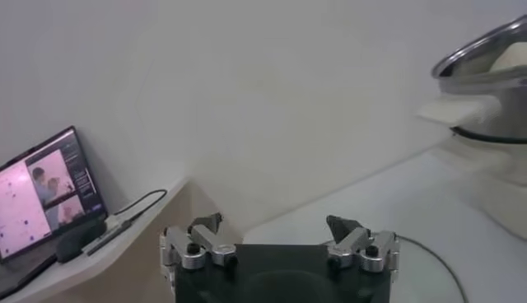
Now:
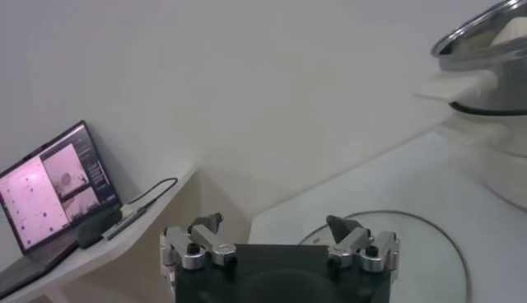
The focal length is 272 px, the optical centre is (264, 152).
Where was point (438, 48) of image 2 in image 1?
[438, 69]
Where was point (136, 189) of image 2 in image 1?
[124, 199]
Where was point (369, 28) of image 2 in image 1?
[368, 45]
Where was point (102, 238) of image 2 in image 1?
[82, 253]
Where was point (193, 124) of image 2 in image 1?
[187, 134]
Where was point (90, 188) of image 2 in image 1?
[75, 197]
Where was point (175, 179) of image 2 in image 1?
[165, 191]
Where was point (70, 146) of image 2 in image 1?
[57, 151]
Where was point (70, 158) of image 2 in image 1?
[56, 164]
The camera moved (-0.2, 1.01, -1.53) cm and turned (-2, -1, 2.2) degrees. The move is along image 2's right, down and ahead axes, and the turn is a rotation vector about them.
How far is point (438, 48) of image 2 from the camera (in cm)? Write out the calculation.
Same point in image 1: (438, 69)
Lens distortion: small
With the camera's turn undone = (438, 69) rotated by (2, 1, -2.2) degrees = (443, 51)
Shift in x = 443 − 438 = 5 px, too small to triangulate
Estimated depth ≈ 37.1 cm
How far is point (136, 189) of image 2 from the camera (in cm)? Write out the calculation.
Same point in image 1: (124, 199)
Lens distortion: small
With the camera's turn undone = (124, 199) rotated by (2, 1, -2.2) degrees = (132, 194)
Shift in y = 194 − 189 = 5 px, too small to triangulate
Estimated depth ≈ 75.9 cm
